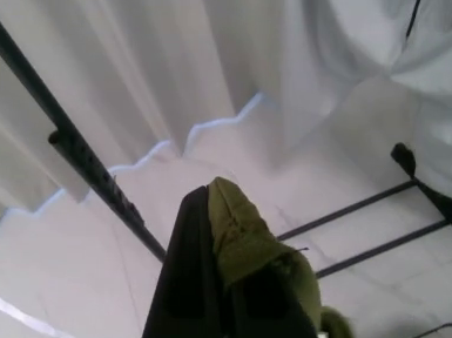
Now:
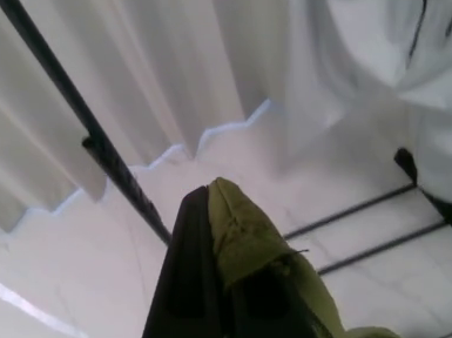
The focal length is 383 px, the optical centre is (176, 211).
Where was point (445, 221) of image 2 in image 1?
[446, 220]
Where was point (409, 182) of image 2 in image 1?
[407, 179]
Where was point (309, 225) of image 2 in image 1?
[304, 226]
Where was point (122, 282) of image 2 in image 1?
[107, 286]
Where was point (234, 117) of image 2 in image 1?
[223, 113]
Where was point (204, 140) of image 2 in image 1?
[193, 136]
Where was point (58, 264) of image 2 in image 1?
[39, 268]
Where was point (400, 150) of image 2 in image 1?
[398, 146]
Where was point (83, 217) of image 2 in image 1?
[67, 218]
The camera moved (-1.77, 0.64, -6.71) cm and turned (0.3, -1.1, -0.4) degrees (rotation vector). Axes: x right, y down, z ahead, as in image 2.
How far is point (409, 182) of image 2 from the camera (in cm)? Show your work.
Match in image 1: (407, 179)
Lens distortion: small
Corrected for the turn = (407, 179) rotated by (-0.3, 1.1, 0.4) degrees = (417, 182)
Shift in x = 417 - 409 = 8 px, too small to triangulate
Depth ≈ 114.6 cm
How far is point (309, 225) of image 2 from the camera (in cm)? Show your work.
Match in image 1: (304, 226)
Lens distortion: small
Corrected for the turn = (304, 226) rotated by (-0.3, 1.1, 0.4) degrees = (312, 229)
Shift in y = 229 - 225 = 4 px, too small to triangulate
Depth ≈ 118.2 cm
